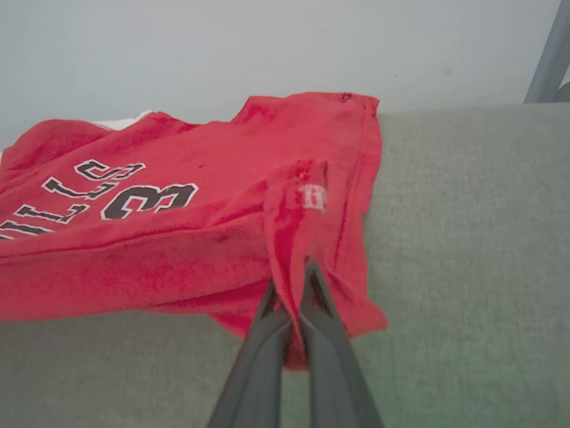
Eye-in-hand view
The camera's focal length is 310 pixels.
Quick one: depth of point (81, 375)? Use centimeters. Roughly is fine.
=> Point (81, 375) sits about 18 centimeters away.
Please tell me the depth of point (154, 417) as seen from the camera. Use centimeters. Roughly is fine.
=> I'd say 16 centimeters.
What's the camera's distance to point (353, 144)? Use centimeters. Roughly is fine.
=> 25 centimeters or so.
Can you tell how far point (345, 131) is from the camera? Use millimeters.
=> It's roughly 264 millimeters from the lens.
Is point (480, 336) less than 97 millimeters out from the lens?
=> no
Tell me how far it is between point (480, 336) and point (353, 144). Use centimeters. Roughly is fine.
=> roughly 16 centimeters
